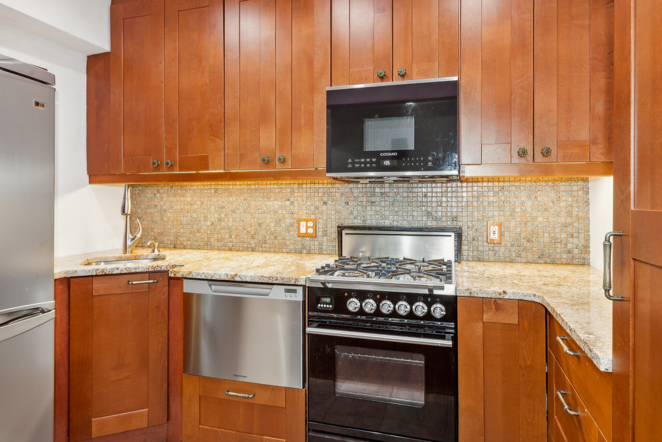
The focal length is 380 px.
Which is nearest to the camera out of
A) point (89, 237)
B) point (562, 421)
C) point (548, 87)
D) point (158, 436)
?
point (562, 421)

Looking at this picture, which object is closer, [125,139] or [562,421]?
[562,421]

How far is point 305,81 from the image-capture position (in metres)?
2.01

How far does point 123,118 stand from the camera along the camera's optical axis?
7.75 feet

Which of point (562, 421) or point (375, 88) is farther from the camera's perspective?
point (375, 88)

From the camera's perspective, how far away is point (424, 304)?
61.7 inches

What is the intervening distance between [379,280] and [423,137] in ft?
2.38

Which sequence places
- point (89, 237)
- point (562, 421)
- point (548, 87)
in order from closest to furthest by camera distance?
point (562, 421), point (548, 87), point (89, 237)

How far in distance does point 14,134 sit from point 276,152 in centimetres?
111

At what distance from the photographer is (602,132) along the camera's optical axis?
1634 millimetres

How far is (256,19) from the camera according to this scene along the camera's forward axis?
208 centimetres

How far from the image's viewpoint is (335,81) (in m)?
1.96

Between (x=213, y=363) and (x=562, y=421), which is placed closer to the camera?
(x=562, y=421)

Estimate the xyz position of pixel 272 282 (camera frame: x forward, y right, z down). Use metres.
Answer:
(1.76, -0.27, 0.28)

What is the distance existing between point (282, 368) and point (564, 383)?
112cm

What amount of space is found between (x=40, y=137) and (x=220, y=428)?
1502mm

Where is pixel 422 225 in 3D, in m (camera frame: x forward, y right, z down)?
(2.17, 0.53, 0.02)

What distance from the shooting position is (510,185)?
2041mm

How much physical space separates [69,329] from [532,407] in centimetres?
213

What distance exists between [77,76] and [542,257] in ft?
9.84

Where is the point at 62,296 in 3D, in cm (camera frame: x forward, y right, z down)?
(189, -131, 36)

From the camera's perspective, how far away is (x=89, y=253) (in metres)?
2.50

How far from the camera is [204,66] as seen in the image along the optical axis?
7.18 ft
